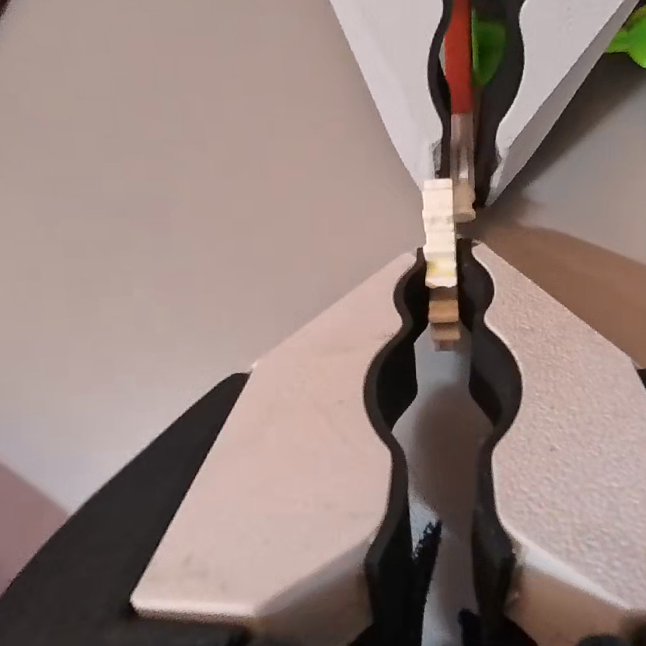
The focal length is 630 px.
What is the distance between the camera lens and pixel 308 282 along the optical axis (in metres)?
0.168

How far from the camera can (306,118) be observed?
17.3 centimetres

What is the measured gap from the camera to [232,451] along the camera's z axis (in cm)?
8.5

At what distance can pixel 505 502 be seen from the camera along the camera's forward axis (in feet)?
0.234

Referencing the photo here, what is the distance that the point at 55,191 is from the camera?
0.195 meters

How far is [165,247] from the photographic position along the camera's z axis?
18.2 centimetres

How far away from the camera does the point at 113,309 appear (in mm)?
185

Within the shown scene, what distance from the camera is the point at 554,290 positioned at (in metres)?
0.147
